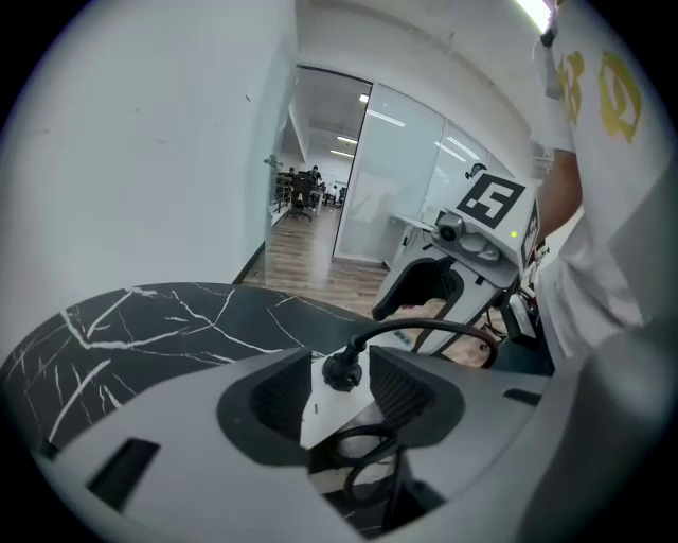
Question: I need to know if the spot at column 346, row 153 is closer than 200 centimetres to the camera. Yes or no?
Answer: no

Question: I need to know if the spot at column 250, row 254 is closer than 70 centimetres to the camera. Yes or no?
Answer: no

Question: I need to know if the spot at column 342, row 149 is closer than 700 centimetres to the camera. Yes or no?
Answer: yes

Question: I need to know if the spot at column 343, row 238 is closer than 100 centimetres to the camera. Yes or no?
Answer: no

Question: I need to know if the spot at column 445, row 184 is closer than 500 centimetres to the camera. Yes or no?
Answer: yes

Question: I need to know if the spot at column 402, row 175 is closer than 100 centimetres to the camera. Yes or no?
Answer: no

